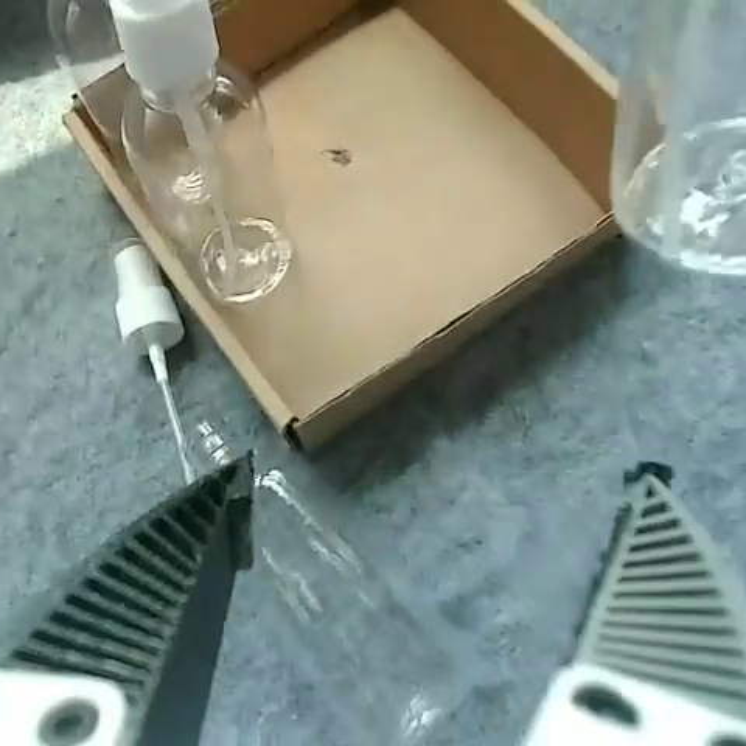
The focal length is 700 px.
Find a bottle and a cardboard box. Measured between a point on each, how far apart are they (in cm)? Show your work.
Bottle: at (196, 140), depth ≈ 19.1 cm
Cardboard box: at (440, 128), depth ≈ 27.7 cm
Gap in the image plane ≈ 9.3 cm
Depth gap = 27.7 - 19.1 = 8.6 cm
Distance = √(gap in the image plane² + depth gap²) = √(9.3² + 8.6²) = 12.7 cm
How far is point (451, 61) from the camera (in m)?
0.29
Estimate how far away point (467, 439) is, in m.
0.24
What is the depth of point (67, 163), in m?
0.30
